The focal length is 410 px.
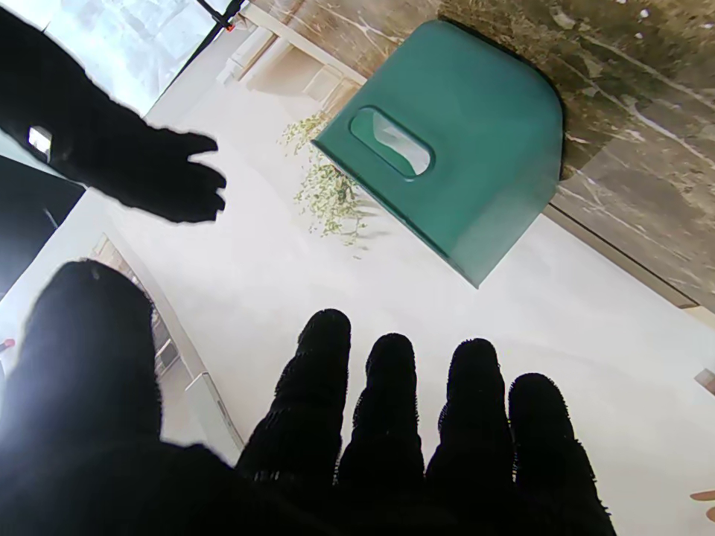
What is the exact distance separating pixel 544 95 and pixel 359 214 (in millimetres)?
479

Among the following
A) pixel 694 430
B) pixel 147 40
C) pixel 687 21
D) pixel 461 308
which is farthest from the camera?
pixel 147 40

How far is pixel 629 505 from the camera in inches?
18.81

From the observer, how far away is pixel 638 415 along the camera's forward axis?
0.50m

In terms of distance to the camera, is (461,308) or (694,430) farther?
(461,308)

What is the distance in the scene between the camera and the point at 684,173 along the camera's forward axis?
26.7 centimetres

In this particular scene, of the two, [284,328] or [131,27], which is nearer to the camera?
[284,328]

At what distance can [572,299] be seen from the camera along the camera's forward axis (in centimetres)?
57.5

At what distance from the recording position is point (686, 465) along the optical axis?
18.42 inches

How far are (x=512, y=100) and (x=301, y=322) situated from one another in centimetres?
56.4

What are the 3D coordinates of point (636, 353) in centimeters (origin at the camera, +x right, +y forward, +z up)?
(36.1, 52.3, -11.1)

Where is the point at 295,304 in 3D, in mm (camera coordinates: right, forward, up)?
(-119, 779, -71)

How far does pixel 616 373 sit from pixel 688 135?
1.278 ft

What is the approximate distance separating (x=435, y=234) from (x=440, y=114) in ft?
0.29

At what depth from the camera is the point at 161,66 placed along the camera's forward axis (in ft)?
5.75

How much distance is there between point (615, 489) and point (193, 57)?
4.347 feet

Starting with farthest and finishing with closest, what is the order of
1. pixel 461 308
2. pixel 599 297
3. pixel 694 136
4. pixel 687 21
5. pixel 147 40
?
1. pixel 147 40
2. pixel 461 308
3. pixel 599 297
4. pixel 694 136
5. pixel 687 21

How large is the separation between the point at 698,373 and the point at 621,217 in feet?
0.82

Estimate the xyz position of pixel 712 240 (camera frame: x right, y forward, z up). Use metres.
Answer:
(0.271, 0.309, 0.021)

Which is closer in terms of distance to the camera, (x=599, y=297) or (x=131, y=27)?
(x=599, y=297)

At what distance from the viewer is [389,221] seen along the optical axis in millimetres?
724

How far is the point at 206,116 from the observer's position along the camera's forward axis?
1.03 m

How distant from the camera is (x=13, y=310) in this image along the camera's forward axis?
110.2 centimetres
